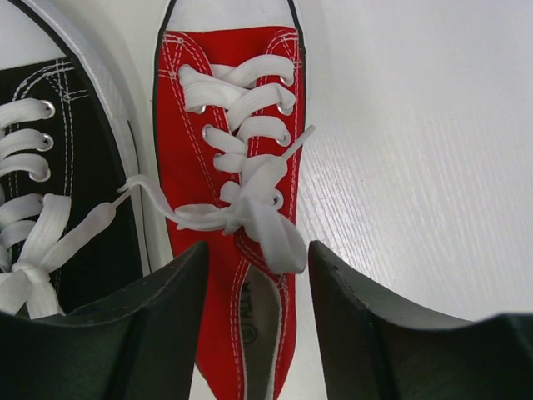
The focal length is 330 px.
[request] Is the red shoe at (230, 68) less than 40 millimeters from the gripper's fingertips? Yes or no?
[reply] no
